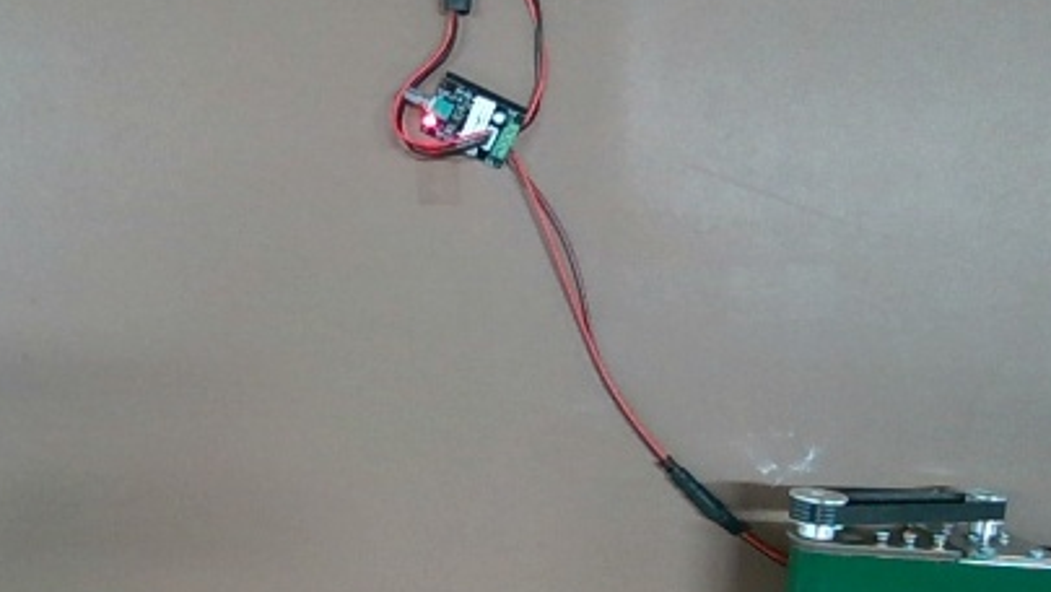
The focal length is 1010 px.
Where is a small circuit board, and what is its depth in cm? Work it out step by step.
Position in the image: (463, 110)
Endpoints: (429, 99), (516, 140)
Span in the image = √((516 − 429)² + (140 − 99)²) = 96 px
True span ≈ 5.2 cm
Depth = focal length × true span ÷ span in the image = 1010 × 5.2 ÷ 96 = 54.7 cm
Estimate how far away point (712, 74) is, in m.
0.542
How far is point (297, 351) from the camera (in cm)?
56.4
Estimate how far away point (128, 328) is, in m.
0.565
